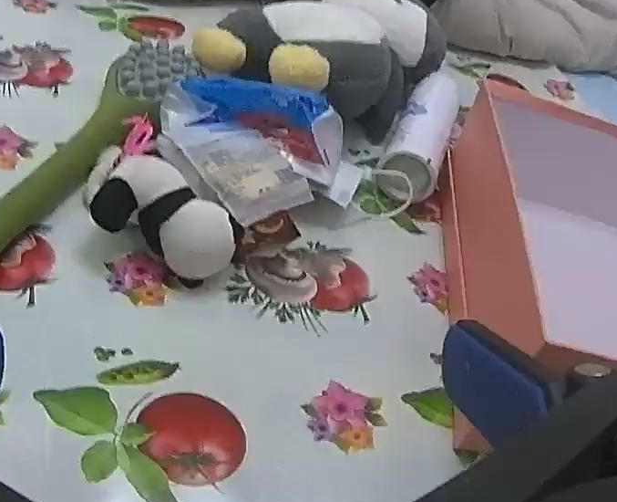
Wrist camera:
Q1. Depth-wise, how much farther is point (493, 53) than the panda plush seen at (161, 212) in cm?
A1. 48.7 centimeters

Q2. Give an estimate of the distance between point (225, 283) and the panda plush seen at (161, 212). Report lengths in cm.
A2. 7.7 centimeters

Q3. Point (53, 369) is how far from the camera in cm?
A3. 41.7 centimeters

